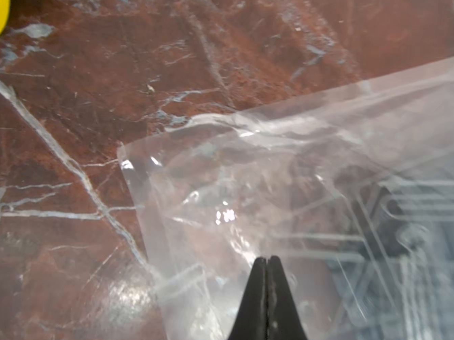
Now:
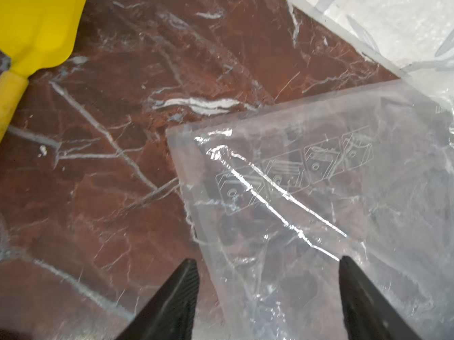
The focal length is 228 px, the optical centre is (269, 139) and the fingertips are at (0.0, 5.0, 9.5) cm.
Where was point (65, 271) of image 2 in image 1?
out of view
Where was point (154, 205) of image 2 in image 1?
[156, 309]
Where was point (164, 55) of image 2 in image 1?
[194, 24]
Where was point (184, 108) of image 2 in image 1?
[223, 134]
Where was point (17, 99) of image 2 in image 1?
out of view
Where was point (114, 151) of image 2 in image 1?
[93, 208]
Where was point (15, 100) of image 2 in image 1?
out of view
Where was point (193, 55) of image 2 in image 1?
[248, 24]
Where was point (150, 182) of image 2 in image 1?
[153, 268]
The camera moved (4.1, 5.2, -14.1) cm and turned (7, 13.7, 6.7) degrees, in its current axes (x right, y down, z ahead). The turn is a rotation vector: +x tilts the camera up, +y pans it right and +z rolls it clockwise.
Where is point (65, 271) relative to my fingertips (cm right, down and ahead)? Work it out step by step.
Match in image 1: out of view, so can't triangulate
Depth by eye ~ 21.3 cm
Right of the camera ~ -19.2 cm
Down from the camera ~ 11.6 cm
Offset = (right, down, depth) - fingertips = (-19.2, 11.6, 21.3) - (0.0, 5.0, 9.5) = (-19.2, 6.6, 11.8) cm
Between the fingers? no
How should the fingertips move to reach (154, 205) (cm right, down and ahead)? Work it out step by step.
Match in image 1: (156, 309)
Lens distortion: small
Without the rotation = (156, 309) rotated by (-7, -13.7, -6.7) degrees = (87, 413)
Disparity in y = 413 - 205 = 208 px
Pixels from centre = 413 - 139 = 274 px
Depth = (focal length * move down - pixels from centre * move ahead) / disparity = (228 * 5.2 - 274 * (-14.1)) / 208 = (1185.6 - (-3863.4)) / 208 = 5049 / 208 = 24.3 cm
Right of the camera ~ -12.3 cm
Down from the camera ~ 6.6 cm
Offset = (right, down, depth) - fingertips = (-12.3, 6.6, 24.3) - (0.0, 5.0, 9.5) = (-12.3, 1.6, 14.8) cm
Between the fingers? no
